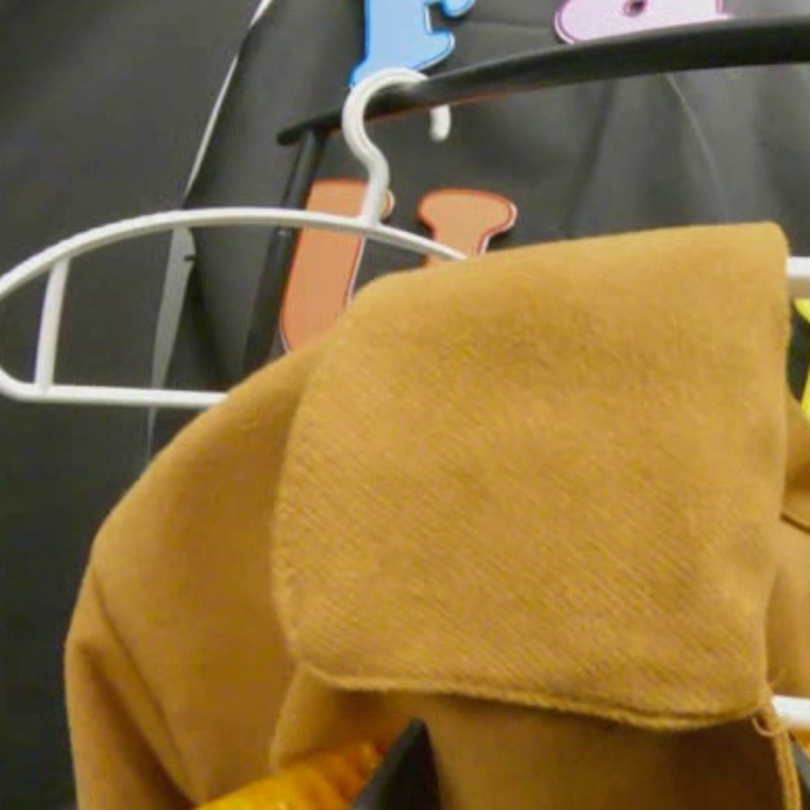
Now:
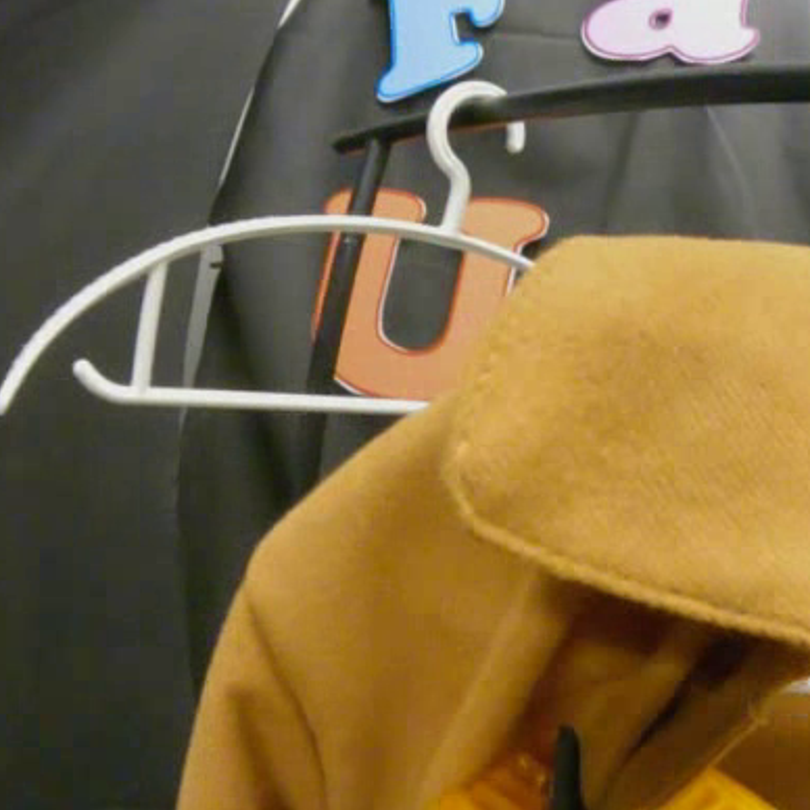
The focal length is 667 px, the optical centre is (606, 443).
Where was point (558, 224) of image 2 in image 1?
[525, 216]
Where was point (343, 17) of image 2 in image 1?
[318, 9]
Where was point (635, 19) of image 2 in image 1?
[610, 7]
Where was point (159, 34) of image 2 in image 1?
[134, 28]
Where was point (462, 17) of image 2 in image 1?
[435, 7]
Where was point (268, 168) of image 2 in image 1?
[242, 161]
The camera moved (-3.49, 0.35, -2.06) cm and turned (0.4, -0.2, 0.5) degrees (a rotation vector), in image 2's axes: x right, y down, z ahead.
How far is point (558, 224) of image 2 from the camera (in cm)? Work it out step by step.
Match in image 1: (525, 216)
Lens distortion: too large to triangulate
Estimated depth ≈ 74.6 cm
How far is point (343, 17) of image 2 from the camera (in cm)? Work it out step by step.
Match in image 1: (318, 9)
Lens distortion: too large to triangulate
Estimated depth ≈ 76.0 cm
